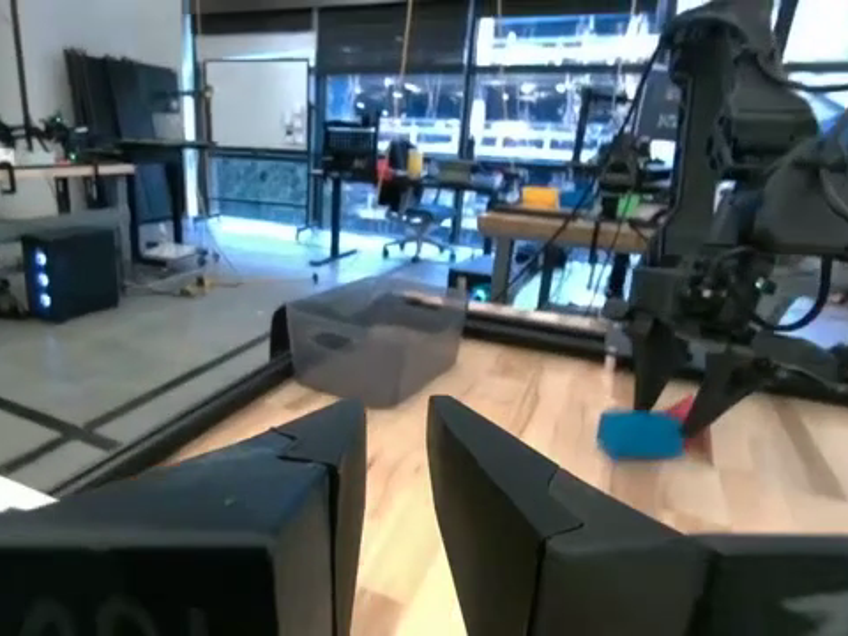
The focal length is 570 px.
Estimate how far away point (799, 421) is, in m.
0.57
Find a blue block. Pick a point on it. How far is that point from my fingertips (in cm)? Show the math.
Where the fingertips would meet: at (394, 424), depth ≈ 11.0 cm
Blue block: at (640, 433), depth ≈ 49.0 cm
Forward = object depth − fingertip depth = 49.0 − 11.0 = 38.0 cm
Right of the fingertips ≈ 24.7 cm
Down from the fingertips ≈ 7.5 cm
Straight-line distance = √(forward² + right² + down²) = √(38.0² + 24.7² + 7.5²) = 45.9 cm
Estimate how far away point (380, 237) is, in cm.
505.6
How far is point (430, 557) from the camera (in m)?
0.37
